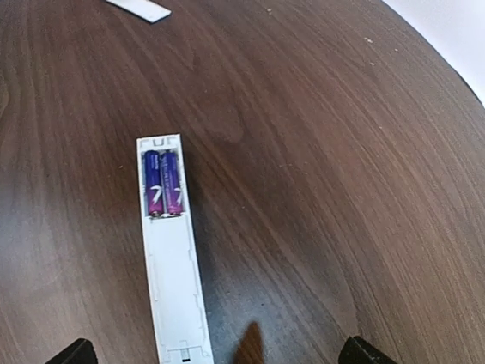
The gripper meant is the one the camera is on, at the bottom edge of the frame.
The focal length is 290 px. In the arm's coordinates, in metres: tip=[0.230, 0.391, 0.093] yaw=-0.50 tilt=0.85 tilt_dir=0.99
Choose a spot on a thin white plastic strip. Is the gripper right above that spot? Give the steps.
Thin white plastic strip: pixel (154, 15)
Going straight down, the gripper lands at: (209, 349)
Error right in the picture: about -0.062 m
Error up in the picture: about 0.320 m
Picture right, in the arm's axes = (cos(yaw), sin(yaw)) = (cos(-0.50), sin(-0.50)) = (0.878, -0.479)
Picture up, in the arm's axes = (-sin(yaw), cos(yaw)) = (0.479, 0.878)
Move = error right * picture right + error up * picture up = -0.062 * (0.878, -0.479) + 0.320 * (0.479, 0.878) = (0.099, 0.311) m
Goal = tip + move = (0.230, 0.391) + (0.099, 0.311) = (0.329, 0.702) m
Length of the move = sqrt(0.099^2 + 0.311^2) = 0.326 m
Lined up (within 0.02 m)? 0.326 >= 0.02, so no
